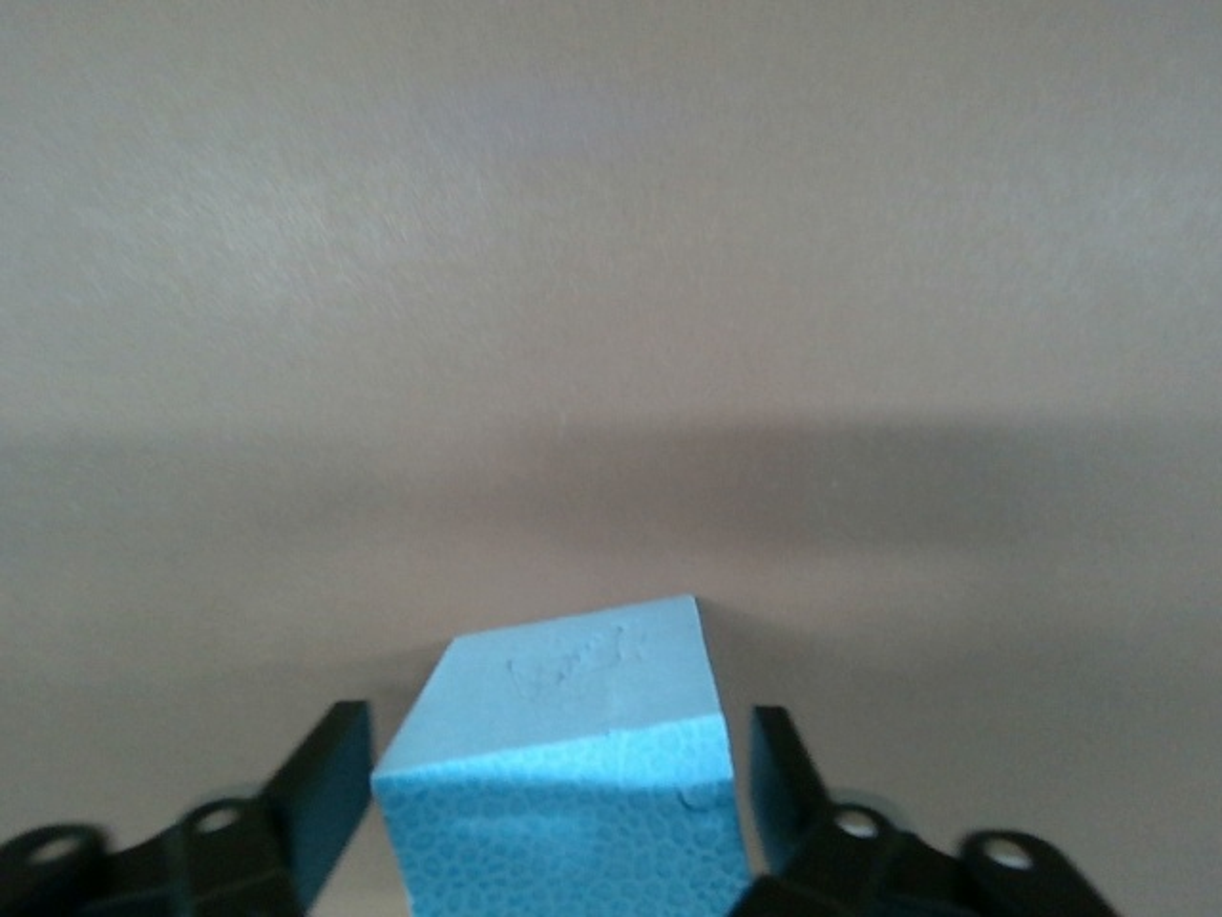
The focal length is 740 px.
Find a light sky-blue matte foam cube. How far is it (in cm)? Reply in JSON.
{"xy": [554, 782], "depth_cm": 12.1}
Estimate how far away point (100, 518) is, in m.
0.177
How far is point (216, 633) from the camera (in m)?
0.181
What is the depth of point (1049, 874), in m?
0.095
